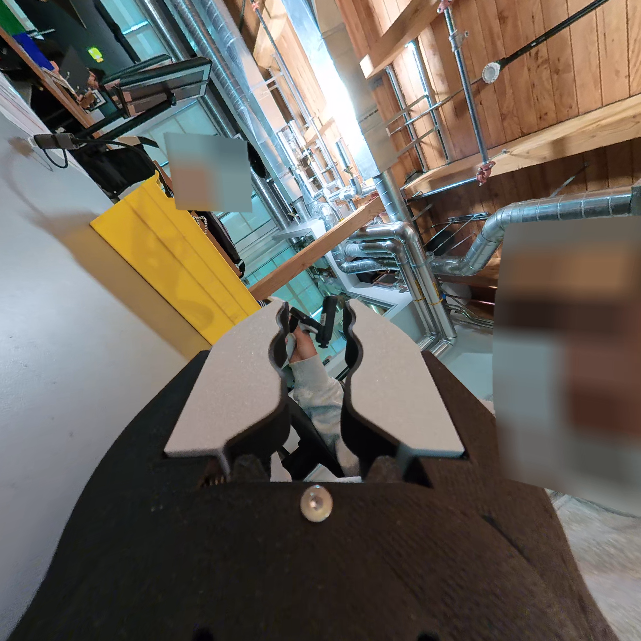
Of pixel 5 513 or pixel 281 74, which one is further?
pixel 281 74

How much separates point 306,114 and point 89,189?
4.245 meters

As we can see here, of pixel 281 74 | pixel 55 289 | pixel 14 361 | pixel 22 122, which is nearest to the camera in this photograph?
pixel 14 361

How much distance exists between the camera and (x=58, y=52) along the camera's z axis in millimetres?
2758

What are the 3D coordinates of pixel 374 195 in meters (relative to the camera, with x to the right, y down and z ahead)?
(0.685, -1.593, 3.418)

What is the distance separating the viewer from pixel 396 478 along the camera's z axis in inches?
2.26

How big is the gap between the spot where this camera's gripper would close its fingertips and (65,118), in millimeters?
4239

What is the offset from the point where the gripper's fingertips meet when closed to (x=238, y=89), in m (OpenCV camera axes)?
(-1.332, -3.762, 4.249)

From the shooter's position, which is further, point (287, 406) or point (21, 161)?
point (21, 161)

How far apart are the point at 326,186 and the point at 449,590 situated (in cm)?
475.0

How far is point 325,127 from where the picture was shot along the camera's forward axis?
3.824 metres

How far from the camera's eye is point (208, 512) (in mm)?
49

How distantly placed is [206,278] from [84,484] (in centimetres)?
32.9

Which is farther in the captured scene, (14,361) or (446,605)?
(14,361)

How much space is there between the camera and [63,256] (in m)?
0.210

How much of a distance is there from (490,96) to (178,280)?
305.3 cm

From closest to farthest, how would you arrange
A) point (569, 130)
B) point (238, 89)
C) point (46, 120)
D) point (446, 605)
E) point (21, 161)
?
1. point (446, 605)
2. point (21, 161)
3. point (569, 130)
4. point (46, 120)
5. point (238, 89)

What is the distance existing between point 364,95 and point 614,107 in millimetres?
1761

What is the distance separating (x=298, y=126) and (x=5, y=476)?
18.164 feet

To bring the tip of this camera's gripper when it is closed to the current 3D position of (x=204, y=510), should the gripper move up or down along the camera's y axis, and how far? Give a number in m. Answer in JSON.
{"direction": "down", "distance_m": 0.044}

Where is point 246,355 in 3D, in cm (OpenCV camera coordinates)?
(-2.5, 1.2, 9.1)

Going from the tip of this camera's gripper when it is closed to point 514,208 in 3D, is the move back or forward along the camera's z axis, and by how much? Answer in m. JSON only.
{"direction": "forward", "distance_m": 1.780}

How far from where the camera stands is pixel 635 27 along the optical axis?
1.513 m

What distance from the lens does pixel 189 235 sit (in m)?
0.365

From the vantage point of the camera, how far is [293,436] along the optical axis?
787 millimetres

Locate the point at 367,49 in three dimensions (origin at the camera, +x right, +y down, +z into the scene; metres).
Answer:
(0.486, -2.812, 2.788)

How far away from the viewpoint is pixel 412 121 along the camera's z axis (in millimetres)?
2824
